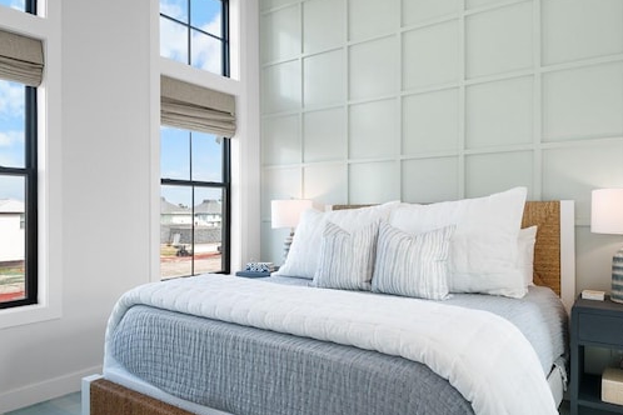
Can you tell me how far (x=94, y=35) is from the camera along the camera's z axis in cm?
308

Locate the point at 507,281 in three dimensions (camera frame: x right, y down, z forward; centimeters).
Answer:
(96, 37, 233)

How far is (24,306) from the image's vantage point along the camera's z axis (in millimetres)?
2813

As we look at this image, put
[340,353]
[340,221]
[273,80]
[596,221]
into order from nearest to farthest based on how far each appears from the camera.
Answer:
1. [340,353]
2. [596,221]
3. [340,221]
4. [273,80]

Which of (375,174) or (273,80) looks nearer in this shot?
(375,174)

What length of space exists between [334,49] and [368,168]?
3.29 ft

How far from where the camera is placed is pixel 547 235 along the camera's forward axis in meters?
2.75

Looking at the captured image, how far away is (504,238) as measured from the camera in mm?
2450

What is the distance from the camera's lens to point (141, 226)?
337cm

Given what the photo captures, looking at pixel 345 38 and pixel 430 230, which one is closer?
pixel 430 230

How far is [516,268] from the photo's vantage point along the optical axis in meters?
2.44

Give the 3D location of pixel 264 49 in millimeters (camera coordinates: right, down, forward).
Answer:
(-414, -1407, 4252)

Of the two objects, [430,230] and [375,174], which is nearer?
[430,230]

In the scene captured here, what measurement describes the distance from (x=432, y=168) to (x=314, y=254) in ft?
3.53

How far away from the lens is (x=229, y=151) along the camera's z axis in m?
4.16

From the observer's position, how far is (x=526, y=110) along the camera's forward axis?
2.89 meters

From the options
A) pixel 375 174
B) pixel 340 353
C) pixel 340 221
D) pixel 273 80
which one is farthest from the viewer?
pixel 273 80

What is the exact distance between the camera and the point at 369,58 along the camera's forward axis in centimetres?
358

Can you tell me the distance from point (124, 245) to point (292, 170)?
1464mm

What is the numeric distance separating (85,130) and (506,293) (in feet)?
8.62

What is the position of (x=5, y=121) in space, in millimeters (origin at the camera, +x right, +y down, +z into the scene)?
(-1758, -494, 2821)

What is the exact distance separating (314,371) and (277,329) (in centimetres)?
24

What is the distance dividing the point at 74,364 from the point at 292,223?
5.55ft
